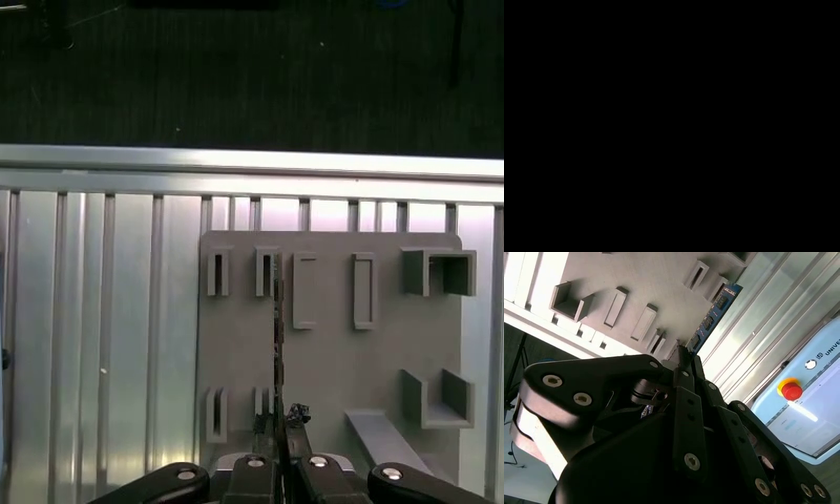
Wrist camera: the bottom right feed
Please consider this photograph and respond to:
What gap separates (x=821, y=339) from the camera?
0.305 meters

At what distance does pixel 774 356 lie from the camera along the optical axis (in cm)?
35.3

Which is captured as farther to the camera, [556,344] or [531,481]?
[531,481]

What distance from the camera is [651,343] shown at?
0.309m

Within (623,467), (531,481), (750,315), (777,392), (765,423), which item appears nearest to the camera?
(623,467)

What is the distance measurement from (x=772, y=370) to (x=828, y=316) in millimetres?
116

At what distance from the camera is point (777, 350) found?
1.139 ft

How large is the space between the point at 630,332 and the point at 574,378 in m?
0.251

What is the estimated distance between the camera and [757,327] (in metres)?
0.328

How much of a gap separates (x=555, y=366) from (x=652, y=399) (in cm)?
5.1

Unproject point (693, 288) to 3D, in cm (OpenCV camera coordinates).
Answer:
(2.9, -11.8, 27.9)

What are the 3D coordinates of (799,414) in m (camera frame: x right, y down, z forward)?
(0.236, 0.071, 0.381)

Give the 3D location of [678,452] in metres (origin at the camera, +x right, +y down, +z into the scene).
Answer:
(0.002, 0.025, 0.067)

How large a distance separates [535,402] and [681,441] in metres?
0.052

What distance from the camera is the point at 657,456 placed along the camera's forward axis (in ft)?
0.231

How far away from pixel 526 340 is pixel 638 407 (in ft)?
4.399

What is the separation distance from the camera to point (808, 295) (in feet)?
0.996

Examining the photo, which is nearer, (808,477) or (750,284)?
(808,477)

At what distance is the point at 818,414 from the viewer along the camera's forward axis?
383 mm

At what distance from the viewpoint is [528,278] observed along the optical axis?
28.6 centimetres

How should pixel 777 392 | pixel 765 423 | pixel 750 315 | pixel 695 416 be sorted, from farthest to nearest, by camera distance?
pixel 765 423 → pixel 777 392 → pixel 750 315 → pixel 695 416

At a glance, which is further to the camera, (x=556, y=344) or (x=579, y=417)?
(x=556, y=344)

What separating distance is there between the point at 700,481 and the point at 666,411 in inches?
1.54
